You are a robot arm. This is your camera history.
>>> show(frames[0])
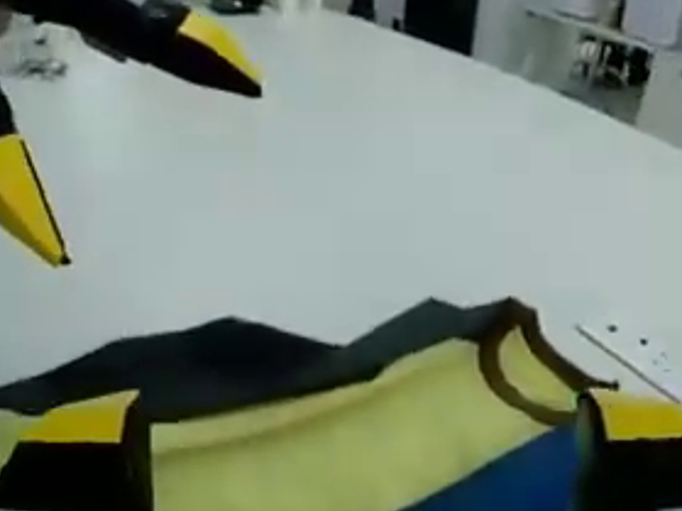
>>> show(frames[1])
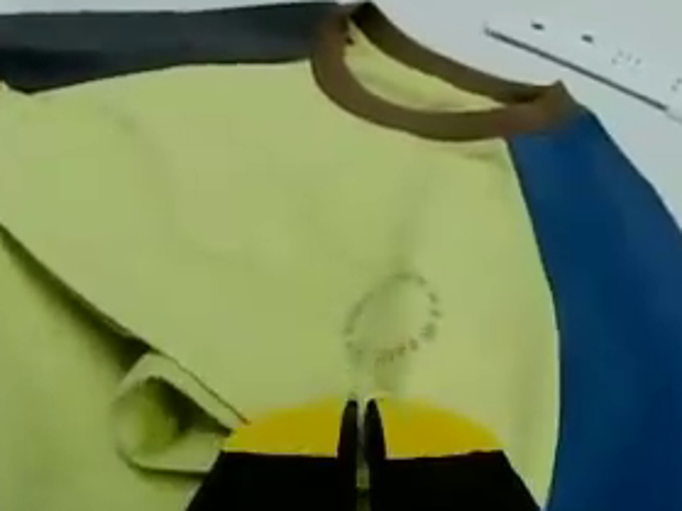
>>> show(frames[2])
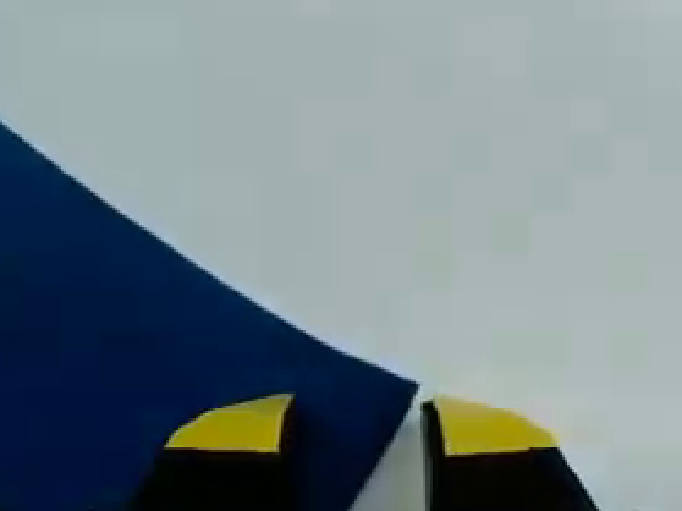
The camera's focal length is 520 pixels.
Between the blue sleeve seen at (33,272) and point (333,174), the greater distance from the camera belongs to point (333,174).
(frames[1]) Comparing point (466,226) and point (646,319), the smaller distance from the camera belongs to point (646,319).
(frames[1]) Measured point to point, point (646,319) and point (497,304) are 5 cm apart.
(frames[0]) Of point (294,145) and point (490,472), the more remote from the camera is point (294,145).
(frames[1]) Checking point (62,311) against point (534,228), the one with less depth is point (62,311).
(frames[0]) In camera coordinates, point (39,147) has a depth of 64 cm.
